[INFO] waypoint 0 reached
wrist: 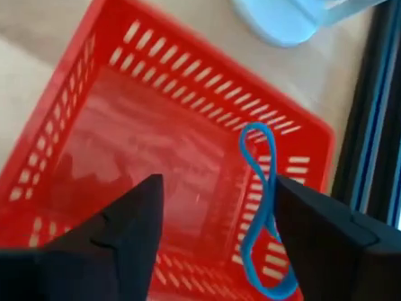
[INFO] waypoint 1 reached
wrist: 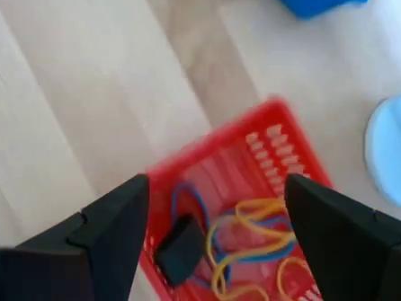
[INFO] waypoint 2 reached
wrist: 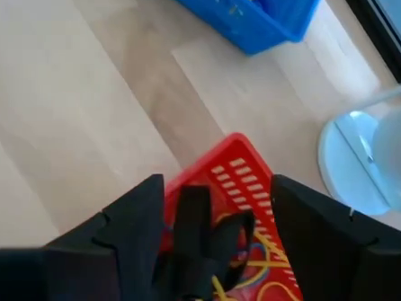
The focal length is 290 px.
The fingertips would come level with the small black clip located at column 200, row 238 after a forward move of 0.05 m.
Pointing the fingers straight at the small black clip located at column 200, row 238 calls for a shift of 0.01 m to the left and 0.07 m down.
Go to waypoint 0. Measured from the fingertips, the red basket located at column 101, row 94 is 0.10 m away.
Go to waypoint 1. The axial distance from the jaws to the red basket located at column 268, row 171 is 0.09 m.
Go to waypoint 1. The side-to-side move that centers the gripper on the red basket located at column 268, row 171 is 0.04 m to the right.
